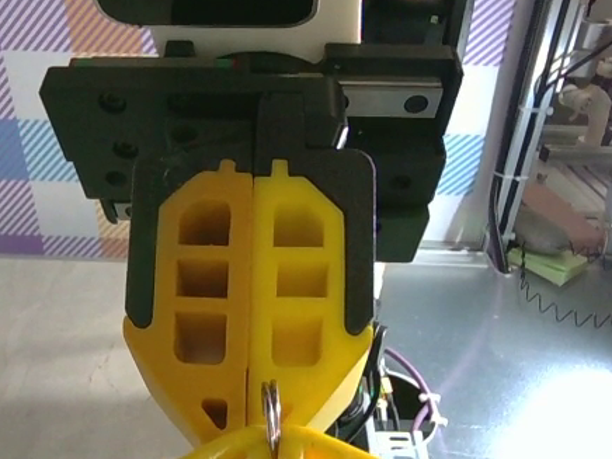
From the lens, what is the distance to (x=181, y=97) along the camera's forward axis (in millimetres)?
126

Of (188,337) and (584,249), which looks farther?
(584,249)

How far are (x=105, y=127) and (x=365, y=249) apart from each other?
0.07 m

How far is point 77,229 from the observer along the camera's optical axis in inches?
30.97

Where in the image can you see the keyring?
[271,414]

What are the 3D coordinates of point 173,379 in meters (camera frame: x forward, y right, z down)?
(0.104, -0.026, 0.029)

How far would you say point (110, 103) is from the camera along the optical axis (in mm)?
129

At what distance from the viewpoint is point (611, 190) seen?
907mm

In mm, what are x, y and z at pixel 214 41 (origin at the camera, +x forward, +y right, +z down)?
(142, -24, -48)

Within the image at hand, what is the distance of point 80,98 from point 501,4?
0.63m

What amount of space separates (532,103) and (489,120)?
0.06 metres

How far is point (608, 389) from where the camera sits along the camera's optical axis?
0.57 meters

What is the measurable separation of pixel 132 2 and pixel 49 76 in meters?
0.03

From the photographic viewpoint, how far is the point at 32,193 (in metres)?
0.76

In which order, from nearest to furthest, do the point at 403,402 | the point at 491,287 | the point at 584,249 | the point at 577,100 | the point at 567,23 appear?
the point at 403,402 < the point at 567,23 < the point at 491,287 < the point at 584,249 < the point at 577,100

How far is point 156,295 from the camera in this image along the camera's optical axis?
0.11 m

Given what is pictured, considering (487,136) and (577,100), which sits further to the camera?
(577,100)

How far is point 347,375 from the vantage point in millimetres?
108
